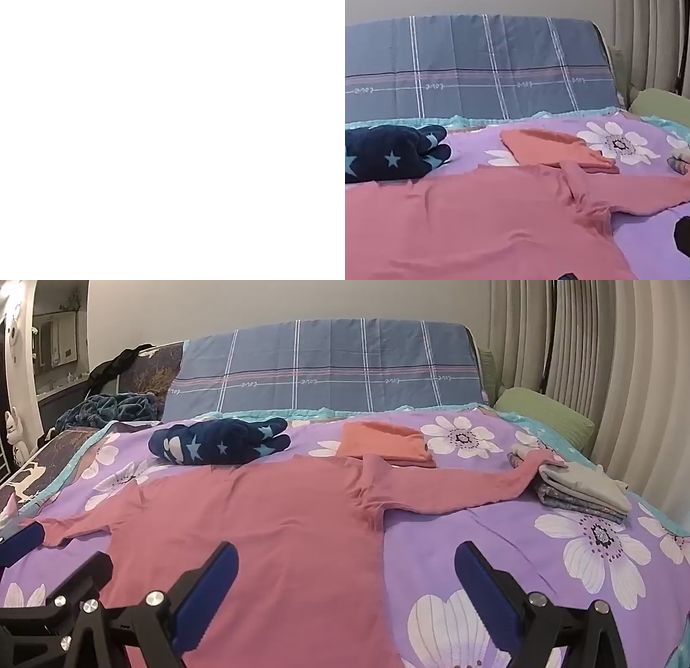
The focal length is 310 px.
Depth-wise, of the bed at (652, 253) and point (348, 24), the nearer is the bed at (652, 253).
The segment joining point (460, 12) and point (689, 229) has a length of 141.6 centimetres.
From where the picture was taken, point (594, 187) is about 46.2 centimetres away.
Of point (460, 12) and point (535, 175), the more distant from the viewpoint is point (460, 12).
Along the camera's viewing axis, point (689, 229) is 14.3 centimetres out.
The straight-line distance between the bed at (652, 253) and point (348, 24) is 138.1 centimetres.
The scene depth at point (631, 36) is 162.9 centimetres.
